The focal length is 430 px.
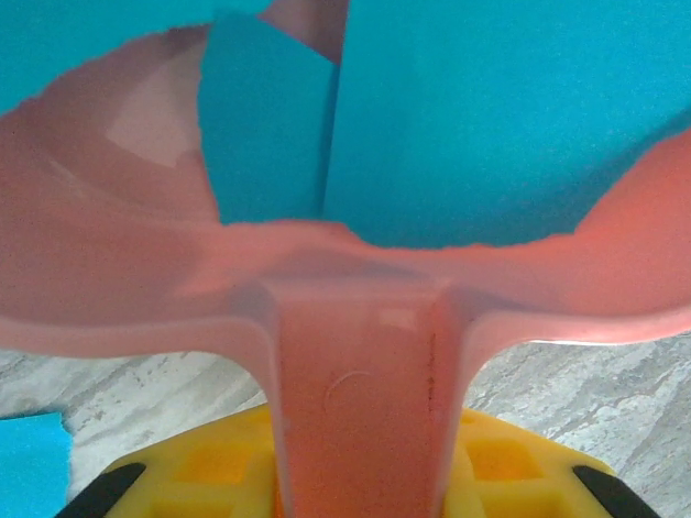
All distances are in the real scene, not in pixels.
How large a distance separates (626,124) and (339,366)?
6.5 cm

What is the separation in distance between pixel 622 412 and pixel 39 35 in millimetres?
167

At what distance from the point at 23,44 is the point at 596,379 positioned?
0.149m

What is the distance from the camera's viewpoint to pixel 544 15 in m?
0.068

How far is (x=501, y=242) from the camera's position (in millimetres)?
77

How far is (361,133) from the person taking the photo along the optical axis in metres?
0.073

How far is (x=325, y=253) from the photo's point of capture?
0.240 feet

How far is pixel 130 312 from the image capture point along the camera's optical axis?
59mm

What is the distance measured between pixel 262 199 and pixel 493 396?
8.5 cm

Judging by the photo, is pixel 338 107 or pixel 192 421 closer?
pixel 338 107

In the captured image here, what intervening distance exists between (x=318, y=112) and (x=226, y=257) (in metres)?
0.029

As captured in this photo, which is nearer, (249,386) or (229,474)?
(229,474)

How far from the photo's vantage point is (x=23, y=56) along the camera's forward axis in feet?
0.210

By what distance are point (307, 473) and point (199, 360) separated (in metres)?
0.046

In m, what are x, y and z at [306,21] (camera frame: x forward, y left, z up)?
(0.071, 0.006, 0.039)

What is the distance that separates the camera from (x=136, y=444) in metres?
0.109

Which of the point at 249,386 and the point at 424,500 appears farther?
the point at 249,386

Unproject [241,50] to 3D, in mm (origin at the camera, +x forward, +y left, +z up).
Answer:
(69, 17, 33)

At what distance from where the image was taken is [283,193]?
7.7cm

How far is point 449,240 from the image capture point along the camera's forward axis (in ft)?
0.253

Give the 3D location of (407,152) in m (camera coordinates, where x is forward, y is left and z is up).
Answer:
(0.074, -0.011, 0.018)
